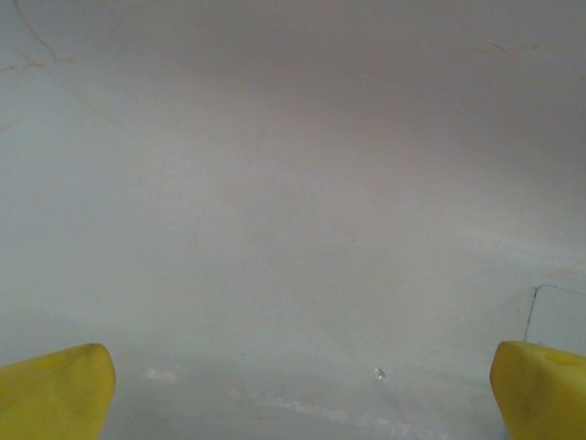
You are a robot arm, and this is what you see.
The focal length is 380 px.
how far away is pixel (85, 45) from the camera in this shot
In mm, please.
139 mm.
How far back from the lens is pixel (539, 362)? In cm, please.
7.6 cm.
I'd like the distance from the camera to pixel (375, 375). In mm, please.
146 mm.
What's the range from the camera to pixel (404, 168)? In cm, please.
14.5 cm.
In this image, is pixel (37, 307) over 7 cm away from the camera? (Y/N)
Y.
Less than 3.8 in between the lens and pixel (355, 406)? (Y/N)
N.
